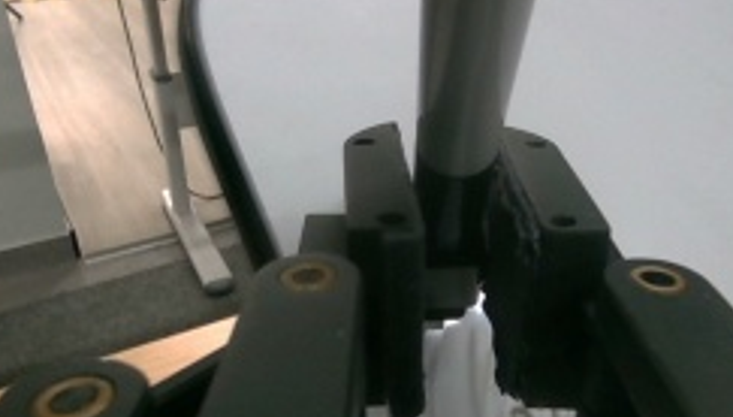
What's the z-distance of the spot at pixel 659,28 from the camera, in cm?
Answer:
Approx. 17.9 cm
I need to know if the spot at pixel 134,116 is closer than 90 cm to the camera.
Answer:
Nope
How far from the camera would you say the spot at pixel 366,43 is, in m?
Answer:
Approx. 0.143 m
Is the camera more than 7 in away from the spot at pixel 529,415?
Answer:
Nope
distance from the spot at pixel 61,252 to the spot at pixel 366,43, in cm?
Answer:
Approx. 150.6 cm
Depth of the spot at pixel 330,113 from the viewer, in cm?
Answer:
Approx. 13.2 cm
